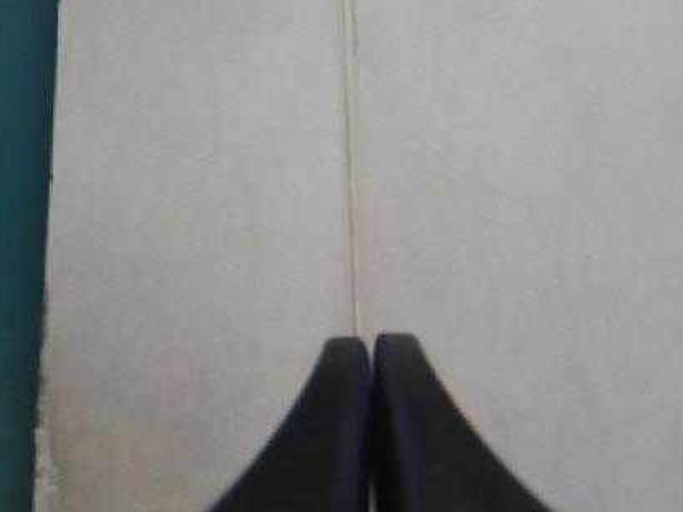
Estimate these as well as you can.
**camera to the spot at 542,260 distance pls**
31.1 cm

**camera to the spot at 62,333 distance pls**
28.5 cm

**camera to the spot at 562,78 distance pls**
32.2 cm

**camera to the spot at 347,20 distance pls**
31.4 cm

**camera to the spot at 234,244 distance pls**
29.6 cm

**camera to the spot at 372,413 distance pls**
9.9 cm

